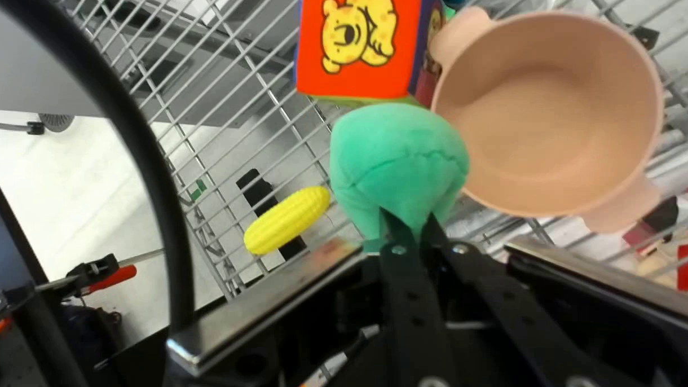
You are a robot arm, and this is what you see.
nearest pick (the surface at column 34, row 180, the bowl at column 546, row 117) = bowl at column 546, row 117
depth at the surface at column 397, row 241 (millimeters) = 139
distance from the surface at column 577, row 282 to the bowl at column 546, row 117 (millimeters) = 162
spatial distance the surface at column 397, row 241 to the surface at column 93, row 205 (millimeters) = 1723
